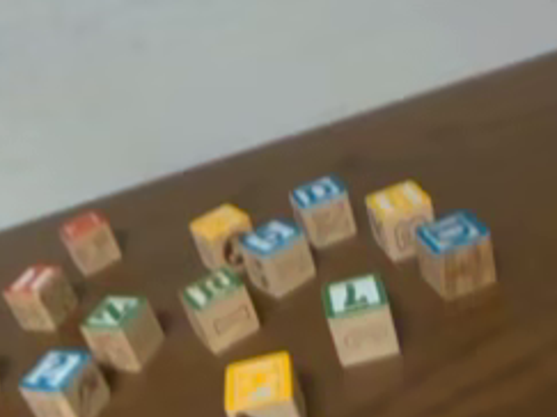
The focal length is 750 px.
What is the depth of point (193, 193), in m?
0.587
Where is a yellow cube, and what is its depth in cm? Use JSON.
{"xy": [402, 209], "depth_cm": 42.3}
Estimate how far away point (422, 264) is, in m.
0.397
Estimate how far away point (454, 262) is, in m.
0.378
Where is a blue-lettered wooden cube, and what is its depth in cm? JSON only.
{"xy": [319, 198], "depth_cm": 46.0}
